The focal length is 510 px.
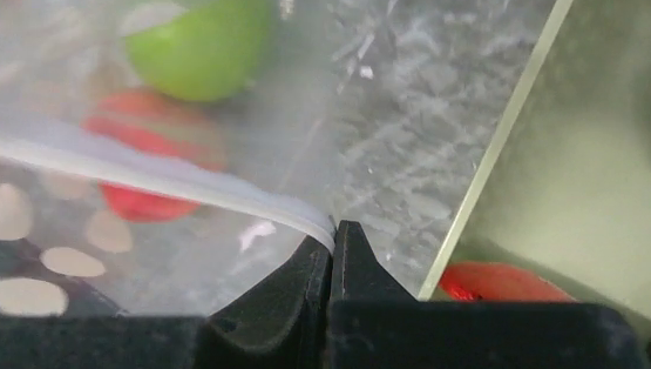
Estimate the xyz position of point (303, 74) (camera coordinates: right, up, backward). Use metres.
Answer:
(-0.013, 0.066, -0.308)

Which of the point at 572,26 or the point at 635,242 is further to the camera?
the point at 635,242

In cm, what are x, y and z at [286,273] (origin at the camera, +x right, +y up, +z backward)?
(-0.7, -1.7, -10.1)

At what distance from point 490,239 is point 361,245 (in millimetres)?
212

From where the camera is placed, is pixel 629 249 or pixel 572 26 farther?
pixel 629 249

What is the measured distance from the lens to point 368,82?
0.302 metres

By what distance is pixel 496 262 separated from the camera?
307mm

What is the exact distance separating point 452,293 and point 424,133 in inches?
3.70

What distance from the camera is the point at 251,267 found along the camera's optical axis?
359 mm

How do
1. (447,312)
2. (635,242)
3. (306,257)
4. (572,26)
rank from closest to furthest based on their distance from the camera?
(447,312) → (306,257) → (572,26) → (635,242)

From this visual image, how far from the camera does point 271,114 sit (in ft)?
0.985

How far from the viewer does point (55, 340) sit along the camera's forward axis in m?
0.034

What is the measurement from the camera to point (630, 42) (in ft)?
0.842

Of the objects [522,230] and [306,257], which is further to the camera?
[522,230]

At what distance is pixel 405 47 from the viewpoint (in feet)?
0.954

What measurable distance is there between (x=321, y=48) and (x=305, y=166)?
0.073 metres

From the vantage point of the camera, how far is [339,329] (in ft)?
0.114

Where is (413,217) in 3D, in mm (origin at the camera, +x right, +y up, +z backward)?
(56, -21, -320)

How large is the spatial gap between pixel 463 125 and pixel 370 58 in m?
0.068

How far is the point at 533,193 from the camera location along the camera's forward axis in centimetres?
29.3

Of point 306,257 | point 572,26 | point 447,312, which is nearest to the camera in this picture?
point 447,312

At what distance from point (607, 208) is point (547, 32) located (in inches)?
5.43

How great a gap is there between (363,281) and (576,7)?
0.237 m
